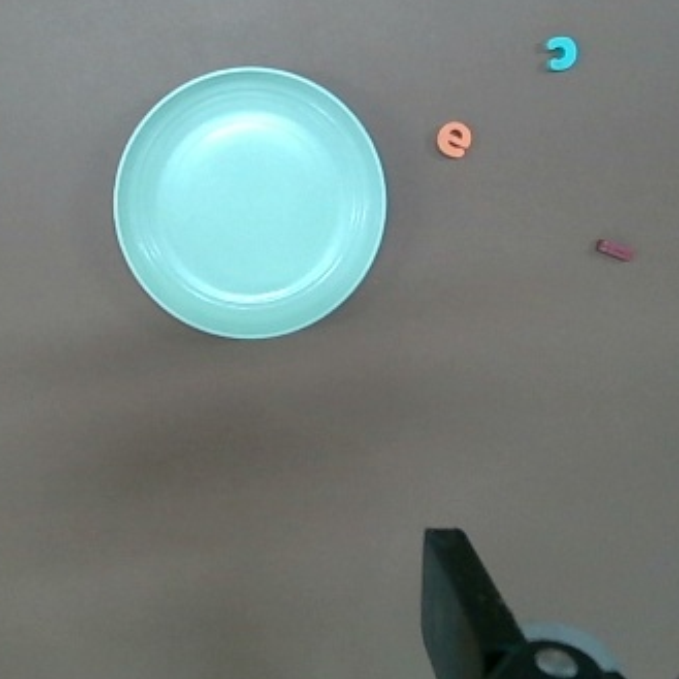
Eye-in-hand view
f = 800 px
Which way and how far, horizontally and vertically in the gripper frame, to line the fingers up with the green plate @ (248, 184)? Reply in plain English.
In the end effector's frame, pointing the fingers straight at the green plate @ (248, 184) calls for a shift of 16 mm right and 68 mm up.
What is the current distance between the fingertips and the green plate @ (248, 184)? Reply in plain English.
From the fingertips, the distance to the green plate @ (248, 184) comes to 446 mm.
